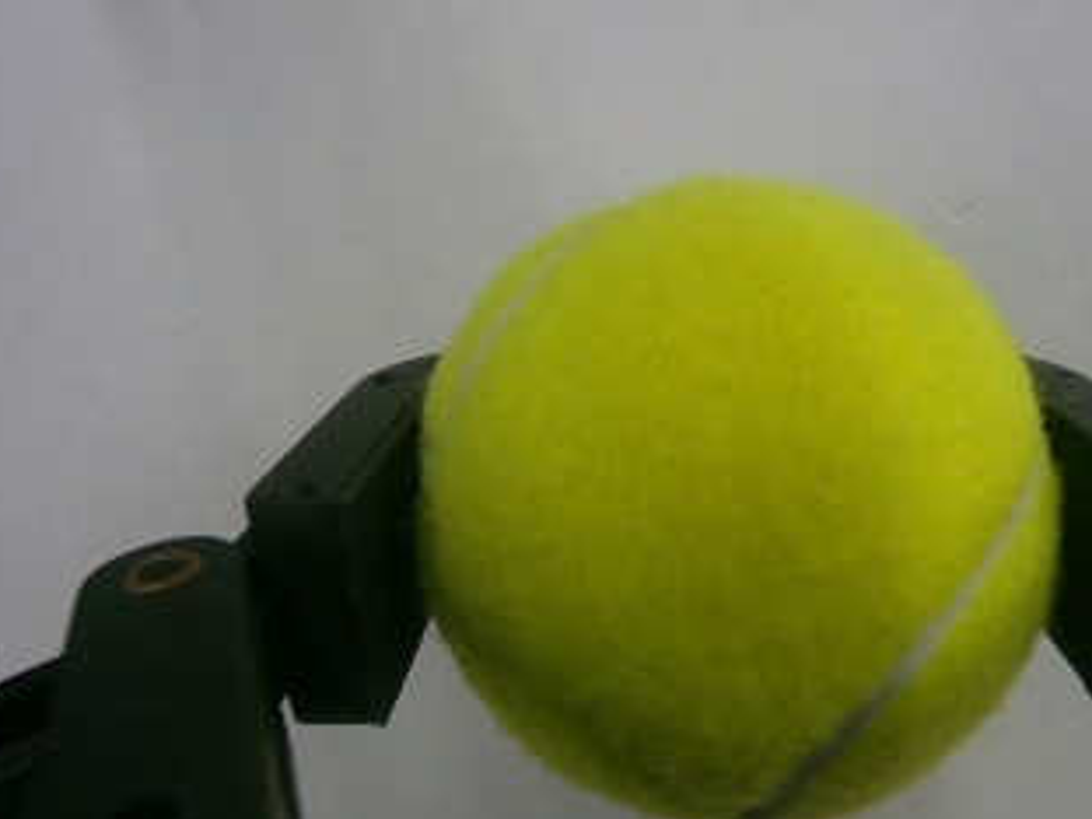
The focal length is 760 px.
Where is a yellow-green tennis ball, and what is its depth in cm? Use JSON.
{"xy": [740, 505], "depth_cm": 6.5}
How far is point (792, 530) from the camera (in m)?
0.06
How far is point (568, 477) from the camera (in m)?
0.07
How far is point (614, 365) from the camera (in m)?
0.07
